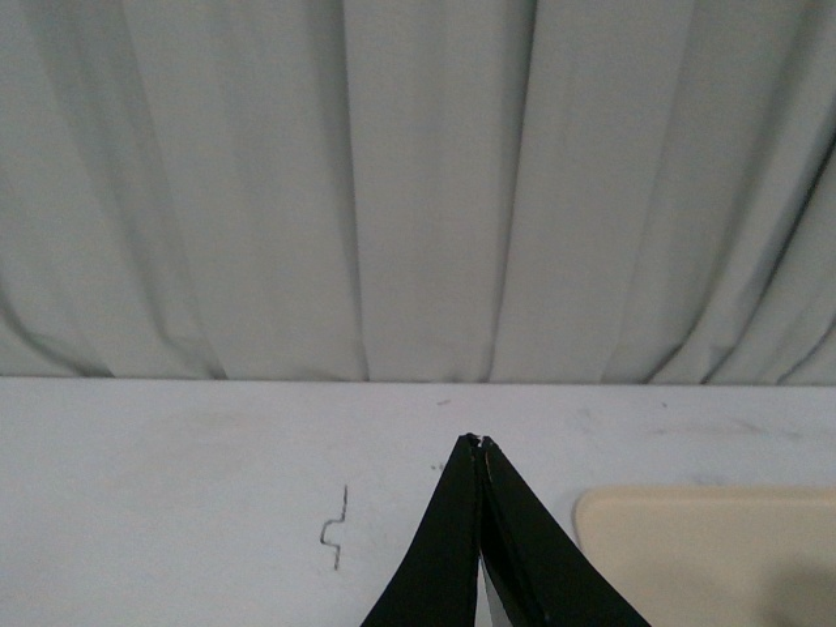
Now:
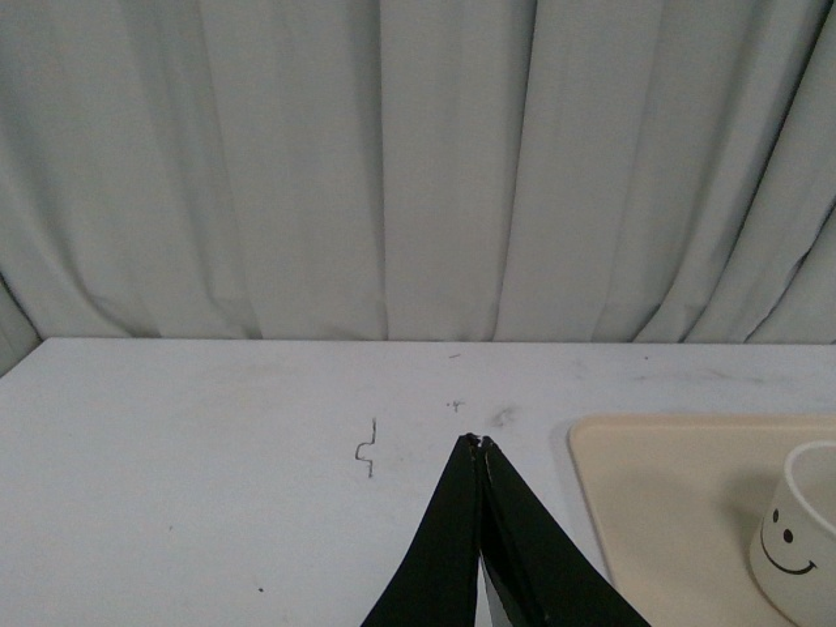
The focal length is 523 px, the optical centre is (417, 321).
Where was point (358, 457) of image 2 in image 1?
[324, 541]
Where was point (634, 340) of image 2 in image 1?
[650, 381]
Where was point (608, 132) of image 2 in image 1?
[624, 150]
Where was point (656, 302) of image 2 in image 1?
[677, 341]
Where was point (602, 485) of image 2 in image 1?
[616, 581]
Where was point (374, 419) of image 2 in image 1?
[345, 488]
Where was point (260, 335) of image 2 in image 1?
[224, 374]
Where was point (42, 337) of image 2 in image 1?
out of view
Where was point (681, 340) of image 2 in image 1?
[704, 381]
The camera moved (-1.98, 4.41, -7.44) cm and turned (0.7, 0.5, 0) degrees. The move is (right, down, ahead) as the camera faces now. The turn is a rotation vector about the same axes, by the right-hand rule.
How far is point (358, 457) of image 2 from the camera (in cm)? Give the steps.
In image 1: (324, 541)
Lens distortion: small
Without the rotation = (324, 541) rotated by (-0.7, -0.5, 0) degrees = (319, 549)
Shift in y = 549 - 457 = 92 px
Pixels from centre = 549 - 321 = 228 px
Depth = (focal length × move down - pixels from centre × move ahead) / shift = (523 × 4.41 - 228 × (-7.44)) / 92 = (2306.43 - (-1696.32)) / 92 = 4002.75 / 92 = 43.5 cm
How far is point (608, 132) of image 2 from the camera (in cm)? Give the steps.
In image 1: (624, 150)
Lens distortion: small
Without the rotation = (624, 150) rotated by (-0.7, -0.5, 0) degrees = (618, 158)
Shift in y = 158 - 132 = 26 px
Pixels from centre = 158 - 321 = -163 px
Depth = (focal length × move down - pixels from centre × move ahead) / shift = (523 × 4.41 - (-163) × (-7.44)) / 26 = (2306.43 - 1212.72) / 26 = 1093.71 / 26 = 42.1 cm
